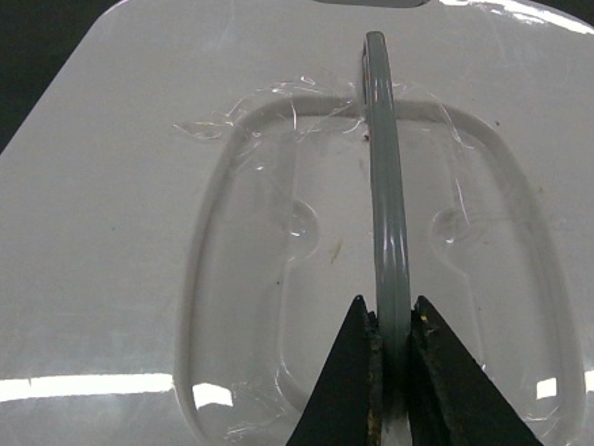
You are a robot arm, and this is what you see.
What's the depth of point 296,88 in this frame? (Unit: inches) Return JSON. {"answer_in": 7.4}
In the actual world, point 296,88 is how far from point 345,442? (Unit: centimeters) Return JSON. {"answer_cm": 14.1}
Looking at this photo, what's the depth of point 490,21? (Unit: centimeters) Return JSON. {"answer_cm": 22.2}
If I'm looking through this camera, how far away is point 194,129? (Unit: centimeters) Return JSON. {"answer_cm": 17.3}
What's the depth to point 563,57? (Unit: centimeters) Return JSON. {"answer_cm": 20.4}
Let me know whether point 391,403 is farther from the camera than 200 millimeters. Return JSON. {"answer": false}
